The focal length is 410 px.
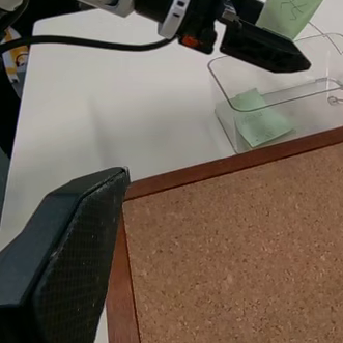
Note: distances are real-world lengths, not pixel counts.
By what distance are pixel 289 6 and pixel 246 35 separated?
5.3 cm

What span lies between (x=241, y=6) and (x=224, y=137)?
0.127 metres

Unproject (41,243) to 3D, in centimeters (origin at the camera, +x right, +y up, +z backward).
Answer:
(-2.0, -1.1, -6.8)

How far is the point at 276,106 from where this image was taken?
1.188ft

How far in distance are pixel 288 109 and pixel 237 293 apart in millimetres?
184

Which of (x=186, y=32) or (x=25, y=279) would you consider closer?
(x=25, y=279)

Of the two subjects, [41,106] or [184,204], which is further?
[41,106]

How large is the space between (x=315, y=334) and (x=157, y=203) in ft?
0.500

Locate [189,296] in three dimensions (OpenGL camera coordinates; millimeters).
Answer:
(12, -79, -262)

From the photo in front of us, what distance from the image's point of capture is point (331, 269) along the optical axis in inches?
9.96

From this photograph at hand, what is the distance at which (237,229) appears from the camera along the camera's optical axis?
292 millimetres

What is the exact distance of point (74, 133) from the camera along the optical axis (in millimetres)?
440

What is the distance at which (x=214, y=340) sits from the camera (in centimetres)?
23.9

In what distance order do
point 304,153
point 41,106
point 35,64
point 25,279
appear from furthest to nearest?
point 35,64 > point 41,106 > point 304,153 > point 25,279

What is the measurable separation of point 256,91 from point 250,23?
106 mm

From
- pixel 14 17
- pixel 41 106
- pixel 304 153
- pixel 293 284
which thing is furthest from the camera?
pixel 41 106

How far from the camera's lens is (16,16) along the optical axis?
0.967 feet

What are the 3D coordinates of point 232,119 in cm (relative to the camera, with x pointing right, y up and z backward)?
(5.7, 4.8, -37.3)

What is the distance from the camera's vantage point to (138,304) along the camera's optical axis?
0.267 metres

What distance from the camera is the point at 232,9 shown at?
288 mm

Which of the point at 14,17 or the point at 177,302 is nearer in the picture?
the point at 177,302

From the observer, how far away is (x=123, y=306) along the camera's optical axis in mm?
269

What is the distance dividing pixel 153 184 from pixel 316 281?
0.498ft
